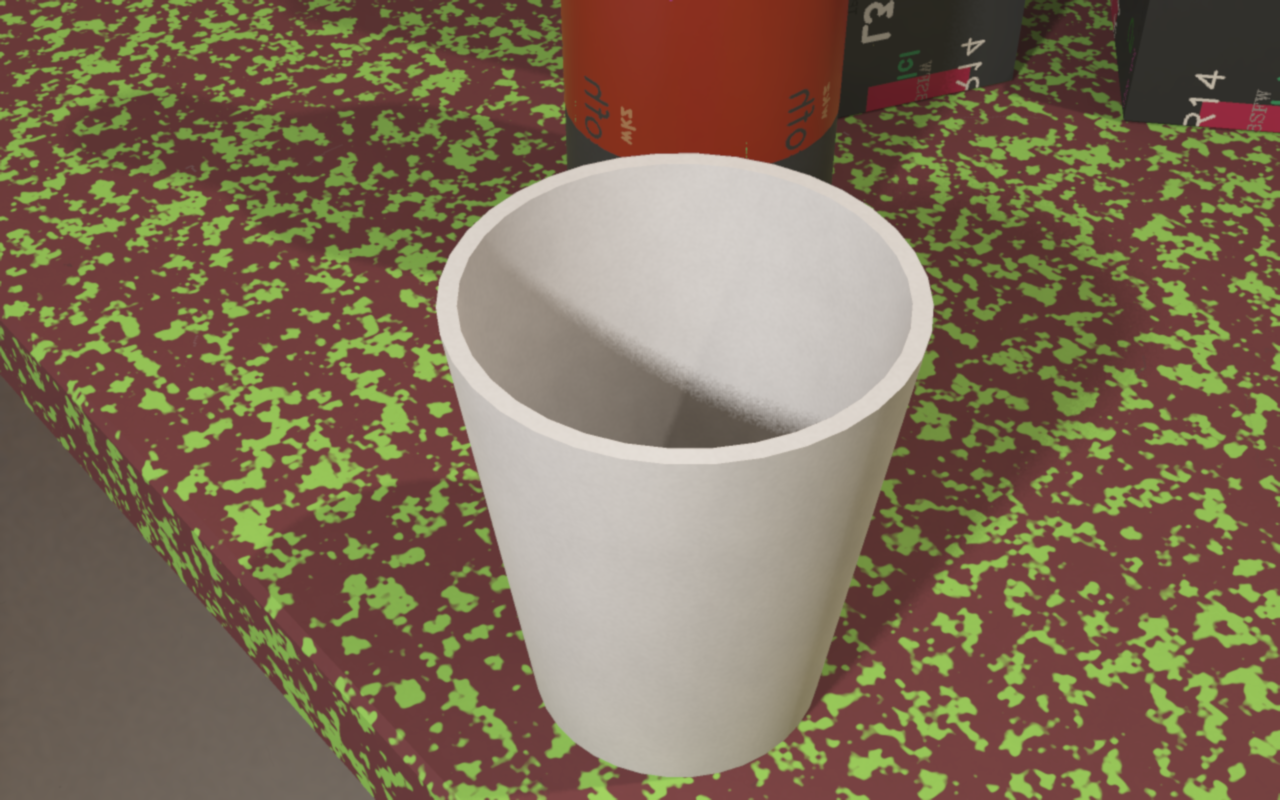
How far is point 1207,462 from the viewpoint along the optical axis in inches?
13.67

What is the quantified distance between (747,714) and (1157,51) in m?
0.229

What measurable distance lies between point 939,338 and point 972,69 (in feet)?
0.338

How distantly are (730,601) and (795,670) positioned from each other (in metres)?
0.032

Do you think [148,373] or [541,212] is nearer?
[541,212]

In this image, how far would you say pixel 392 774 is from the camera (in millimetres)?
304

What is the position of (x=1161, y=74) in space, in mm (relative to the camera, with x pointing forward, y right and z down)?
(429, 130, -81)

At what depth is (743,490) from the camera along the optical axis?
232 mm

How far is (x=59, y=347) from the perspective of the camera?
374 millimetres

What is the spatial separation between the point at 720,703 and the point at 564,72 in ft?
0.502

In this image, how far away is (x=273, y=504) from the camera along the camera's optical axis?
1.111 ft

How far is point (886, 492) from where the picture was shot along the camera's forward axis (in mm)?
341

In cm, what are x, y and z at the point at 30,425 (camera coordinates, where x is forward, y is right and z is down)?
(153.9, -54.6, 2.3)

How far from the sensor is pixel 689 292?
0.291 meters

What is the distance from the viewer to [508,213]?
268mm

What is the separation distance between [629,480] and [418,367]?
14.8cm

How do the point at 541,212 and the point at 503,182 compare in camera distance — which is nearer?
the point at 541,212

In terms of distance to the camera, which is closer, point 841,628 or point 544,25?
point 841,628

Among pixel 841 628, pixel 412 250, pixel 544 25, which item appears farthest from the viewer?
pixel 544 25

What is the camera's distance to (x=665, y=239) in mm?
286

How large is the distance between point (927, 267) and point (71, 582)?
114.9 cm

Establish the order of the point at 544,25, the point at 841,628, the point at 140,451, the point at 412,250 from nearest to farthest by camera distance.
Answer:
the point at 841,628
the point at 140,451
the point at 412,250
the point at 544,25

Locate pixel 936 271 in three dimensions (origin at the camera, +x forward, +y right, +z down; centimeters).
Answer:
(39.4, 6.8, -2.9)
